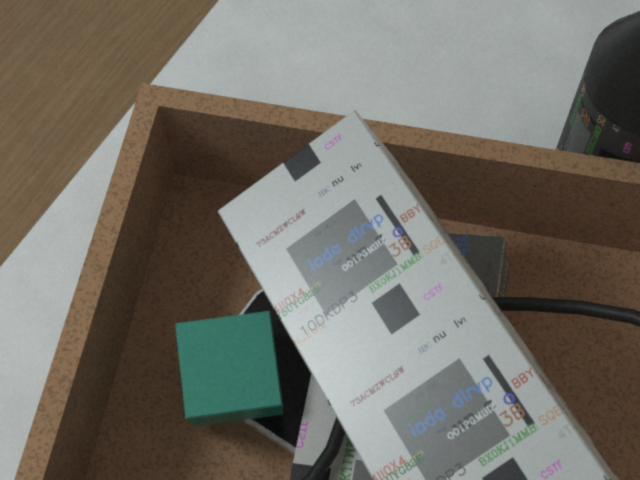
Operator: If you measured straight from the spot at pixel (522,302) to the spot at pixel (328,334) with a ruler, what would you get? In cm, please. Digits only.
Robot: 11.3
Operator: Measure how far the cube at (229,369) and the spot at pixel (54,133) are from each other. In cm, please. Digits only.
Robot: 95.6
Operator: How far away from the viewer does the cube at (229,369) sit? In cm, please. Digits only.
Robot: 53.4
